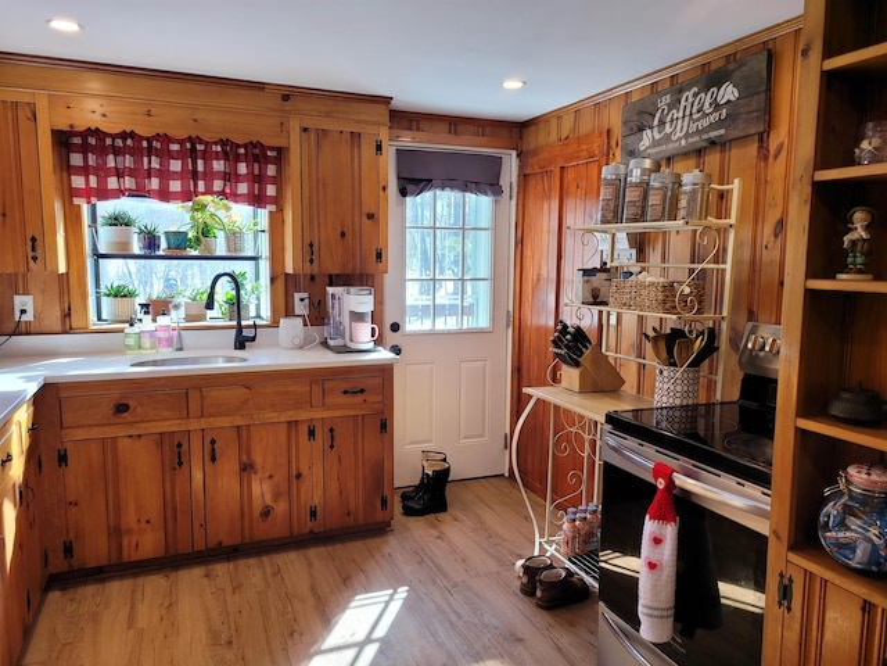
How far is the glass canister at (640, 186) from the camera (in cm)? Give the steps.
Endpoints: (644, 157), (635, 223)
Actual size ≈ 24.9 cm
Apparent size = √((644 − 635)² + (223 − 157)²) = 67 px
Focal length ≈ 650 px
Distance from the camera = focal length × actual size ÷ apparent size = 650 × 24.9 ÷ 67 = 241.6 cm
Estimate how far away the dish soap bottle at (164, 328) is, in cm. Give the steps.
Endpoints: (162, 310), (164, 351)
Actual size ≈ 20.2 cm
Apparent size = √((164 − 162)² + (351 − 310)²) = 41 px
Distance from the camera = focal length × actual size ÷ apparent size = 650 × 20.2 ÷ 41 = 320.2 cm
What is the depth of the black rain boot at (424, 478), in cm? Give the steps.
Endpoints: (436, 450), (414, 498)
Actual size ≈ 29.7 cm
Apparent size = √((436 − 414)² + (498 − 450)²) = 53 px
Distance from the camera = focal length × actual size ÷ apparent size = 650 × 29.7 ÷ 53 = 364.2 cm
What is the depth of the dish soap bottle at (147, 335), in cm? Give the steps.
Endpoints: (146, 314), (149, 351)
Actual size ≈ 17.6 cm
Apparent size = √((149 − 146)² + (351 − 314)²) = 37 px
Distance from the camera = focal length × actual size ÷ apparent size = 650 × 17.6 ÷ 37 = 309.2 cm
